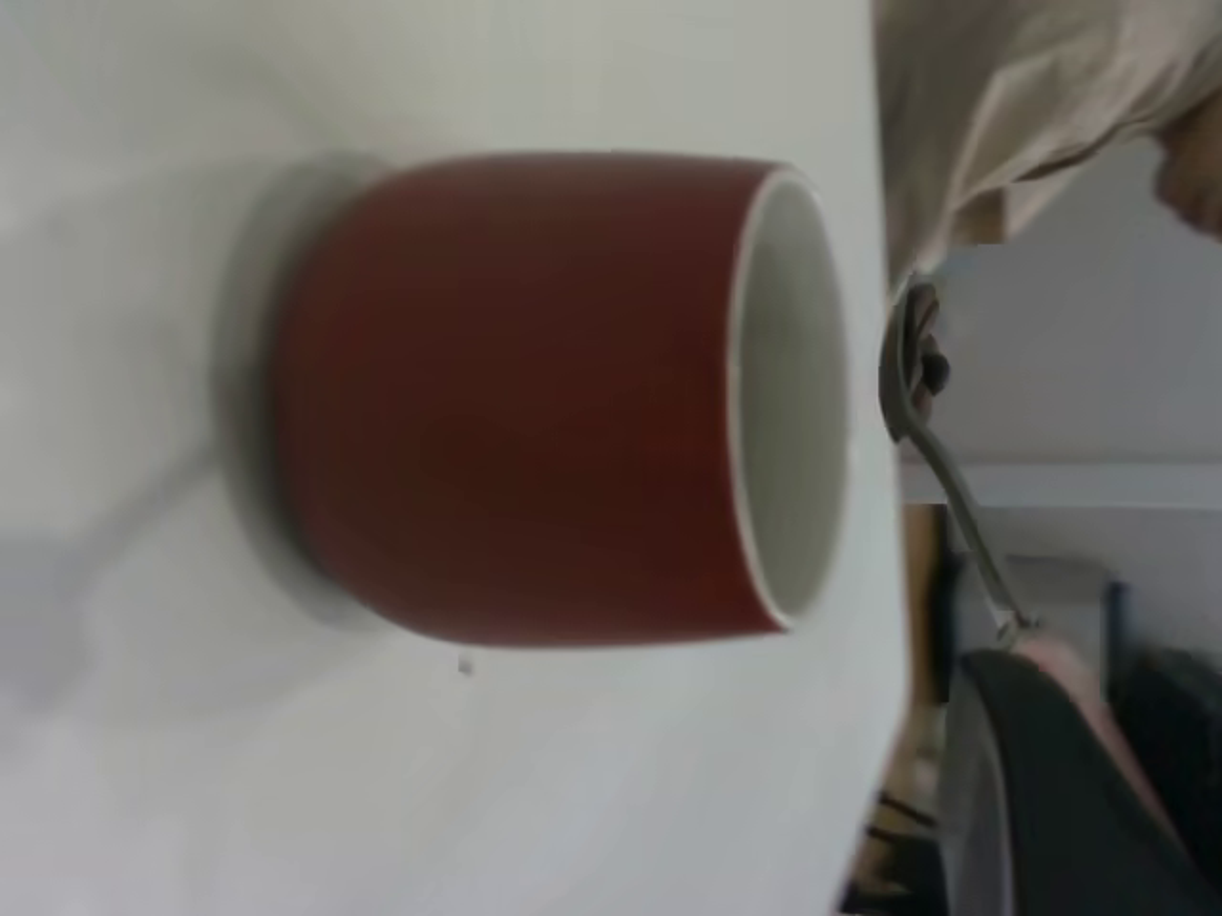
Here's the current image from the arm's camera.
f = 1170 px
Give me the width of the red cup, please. 0.118 m.
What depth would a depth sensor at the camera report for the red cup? 0.187 m.
